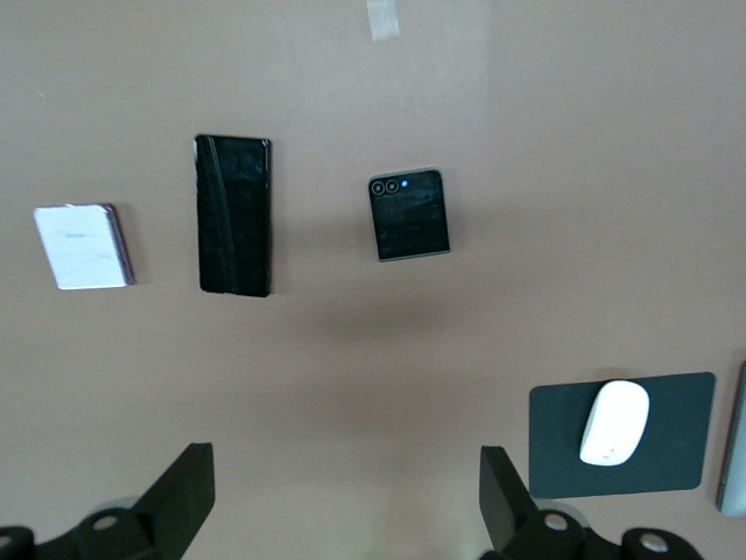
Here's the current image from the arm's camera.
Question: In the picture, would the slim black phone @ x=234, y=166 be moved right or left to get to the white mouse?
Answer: right

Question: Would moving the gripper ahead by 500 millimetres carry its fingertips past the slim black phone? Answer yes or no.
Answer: yes

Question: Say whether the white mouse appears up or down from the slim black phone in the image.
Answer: down

